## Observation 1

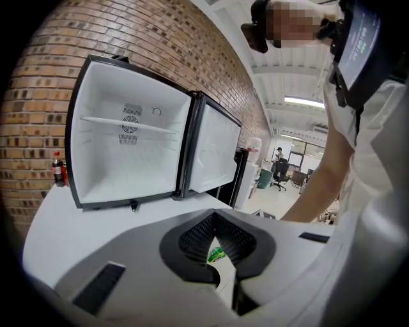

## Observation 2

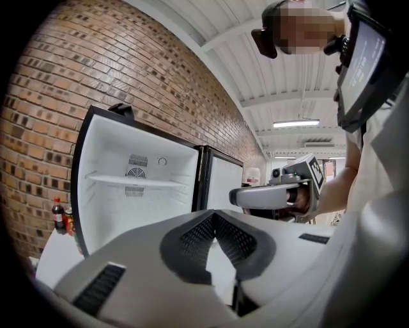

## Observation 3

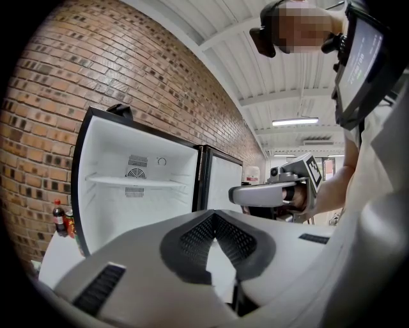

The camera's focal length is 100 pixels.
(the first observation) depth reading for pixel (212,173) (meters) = 0.53
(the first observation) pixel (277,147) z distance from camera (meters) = 3.69
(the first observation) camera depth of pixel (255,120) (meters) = 2.17
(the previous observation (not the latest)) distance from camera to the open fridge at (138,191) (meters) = 0.38
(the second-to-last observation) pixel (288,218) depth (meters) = 0.13
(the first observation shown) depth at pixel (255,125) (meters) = 2.22
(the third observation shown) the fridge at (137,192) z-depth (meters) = 0.38
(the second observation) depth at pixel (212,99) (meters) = 1.07
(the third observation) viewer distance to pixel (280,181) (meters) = 0.16
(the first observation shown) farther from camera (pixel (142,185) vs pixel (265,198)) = pixel (265,198)
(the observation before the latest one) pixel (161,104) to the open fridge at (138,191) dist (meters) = 0.59
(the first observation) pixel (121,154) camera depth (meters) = 0.36
